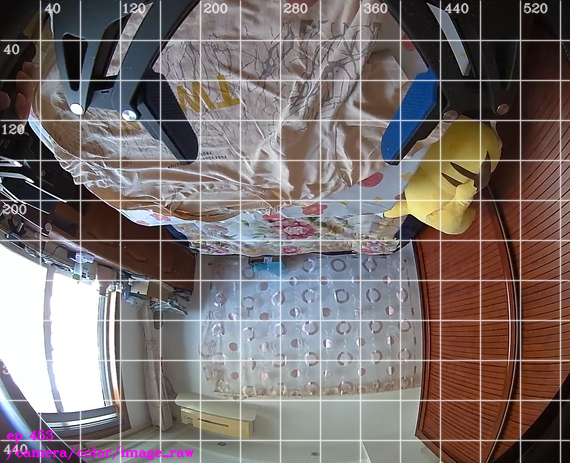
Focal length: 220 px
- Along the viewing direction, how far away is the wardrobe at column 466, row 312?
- 0.665 meters.
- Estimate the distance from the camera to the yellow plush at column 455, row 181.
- 0.450 meters.
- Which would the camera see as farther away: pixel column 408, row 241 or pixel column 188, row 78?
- Pixel column 408, row 241.
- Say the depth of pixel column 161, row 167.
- 0.305 meters.
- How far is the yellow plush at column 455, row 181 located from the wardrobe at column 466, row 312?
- 0.633 meters.
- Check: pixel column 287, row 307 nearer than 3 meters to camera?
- Yes.
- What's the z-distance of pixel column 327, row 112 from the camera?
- 0.226 meters.
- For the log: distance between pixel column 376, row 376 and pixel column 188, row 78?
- 2.347 meters.
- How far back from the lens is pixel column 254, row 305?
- 2.032 meters.
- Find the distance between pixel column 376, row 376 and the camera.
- 1.609 meters.
